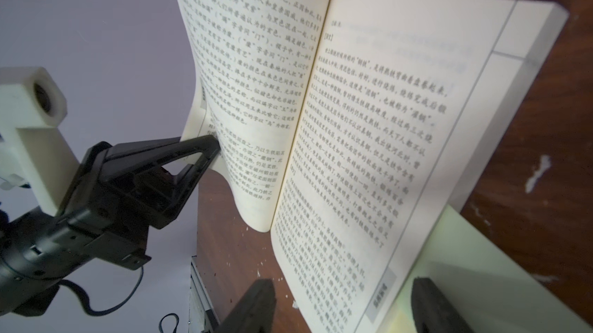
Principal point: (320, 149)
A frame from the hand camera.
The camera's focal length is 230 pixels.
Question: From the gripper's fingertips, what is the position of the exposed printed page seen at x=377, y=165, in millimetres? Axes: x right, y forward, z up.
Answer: [20, 30, 44]

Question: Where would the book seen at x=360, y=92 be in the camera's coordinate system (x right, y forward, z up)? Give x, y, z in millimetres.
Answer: [17, 133, 31]

